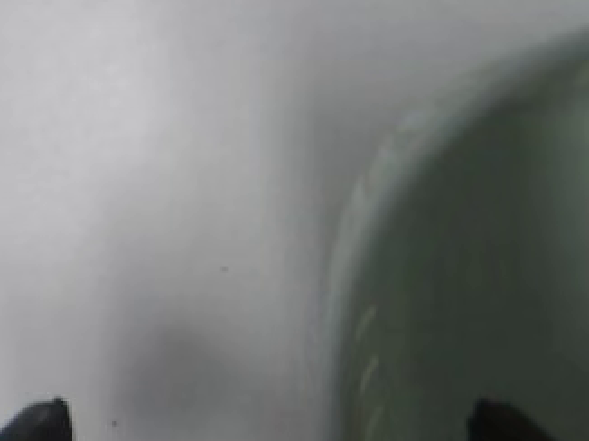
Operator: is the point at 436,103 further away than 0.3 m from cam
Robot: no
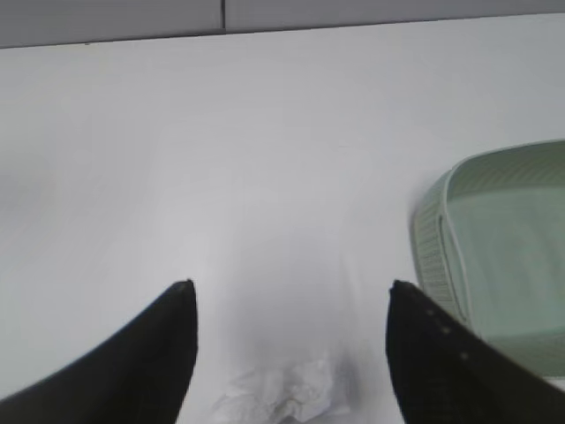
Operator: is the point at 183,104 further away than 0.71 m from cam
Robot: no
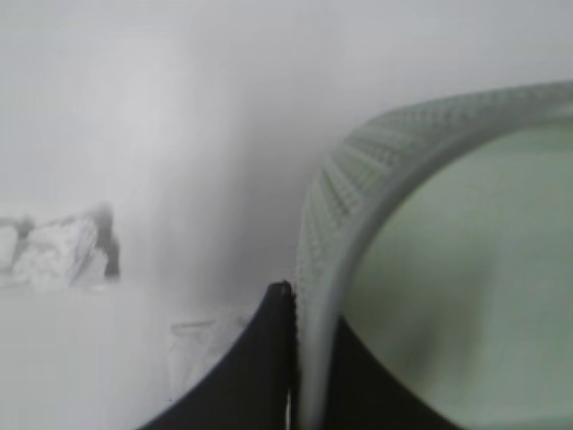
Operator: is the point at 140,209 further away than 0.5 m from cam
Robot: no
